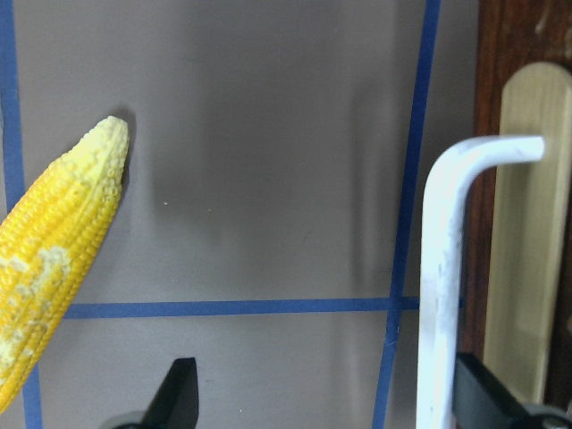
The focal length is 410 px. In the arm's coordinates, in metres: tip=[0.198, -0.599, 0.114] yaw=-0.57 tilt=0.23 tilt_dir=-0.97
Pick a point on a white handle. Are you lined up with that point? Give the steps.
White handle: pixel (444, 278)
Spot straight below the gripper: (268, 265)
Offset right in the picture ≈ 0.036 m
Offset up in the picture ≈ 0.041 m, after correcting for the viewing angle (in raw pixels, the point is below the landing spot)
Picture right, in the arm's axes = (cos(yaw), sin(yaw)) = (cos(-0.57), sin(-0.57)) = (0.842, -0.540)
Picture up, in the arm's axes = (-sin(yaw), cos(yaw)) = (0.540, 0.842)
Move = offset right * picture right + offset up * picture up = 0.036 * (0.842, -0.540) + 0.041 * (0.540, 0.842) = (0.052, 0.015) m
Goal = tip + move = (0.198, -0.599) + (0.052, 0.015) = (0.250, -0.584) m
Distance to move = sqrt(0.052^2 + 0.015^2) = 0.054 m
Lined up (within 0.02 m)? 0.054 >= 0.02, so no
